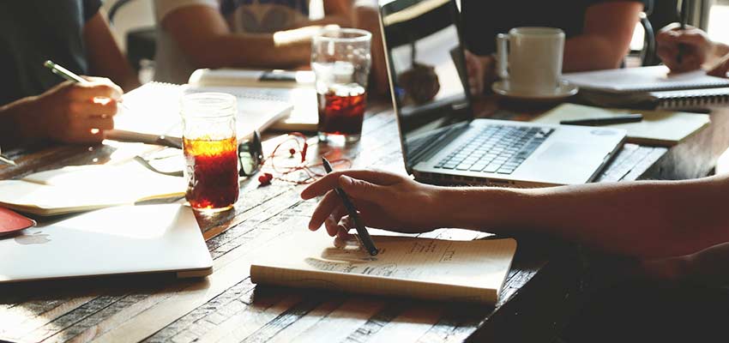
**What length does the drinking glass at x=210, y=150 have?**
110 millimetres

**The drinking glass at x=210, y=150 or the laptop keyboard at x=496, y=149: which one is farther away from the camera?**
the laptop keyboard

**Is the eyeglasses at x=244, y=156 farther from the camera than the black pen at x=354, y=216, or is it the other way around?**
the eyeglasses

